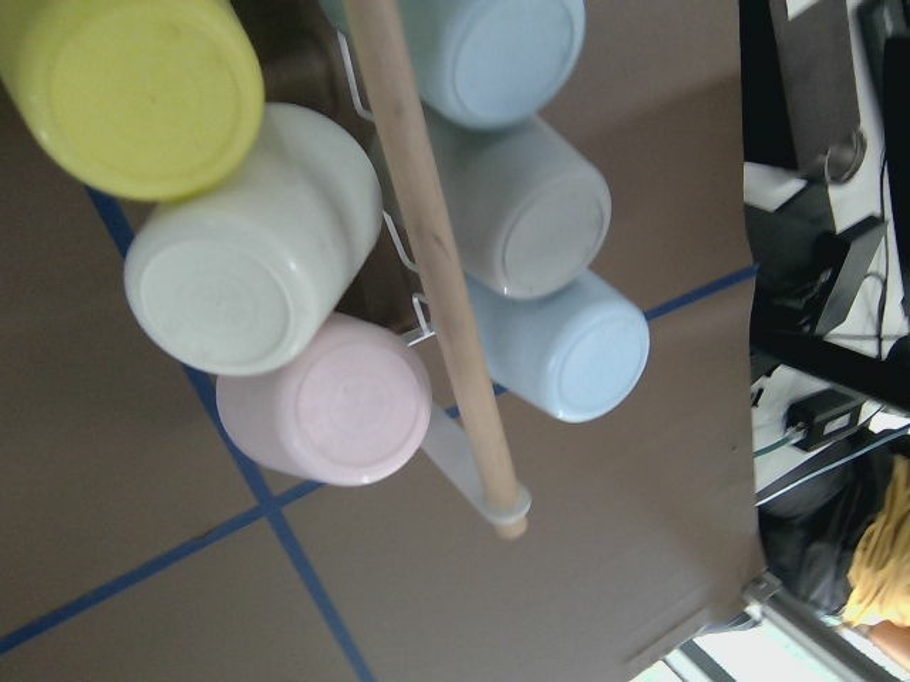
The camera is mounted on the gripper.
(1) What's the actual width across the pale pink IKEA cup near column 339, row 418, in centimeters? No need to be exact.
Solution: Close to 5 cm.
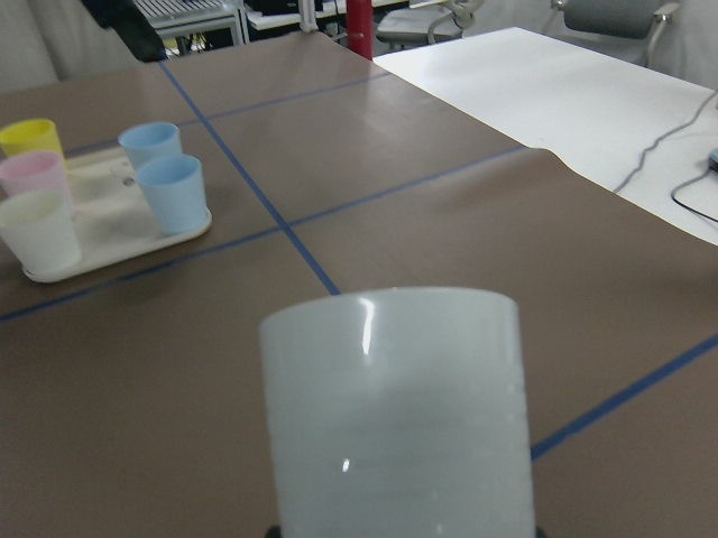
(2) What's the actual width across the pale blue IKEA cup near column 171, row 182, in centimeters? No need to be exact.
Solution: Close to 7 cm.
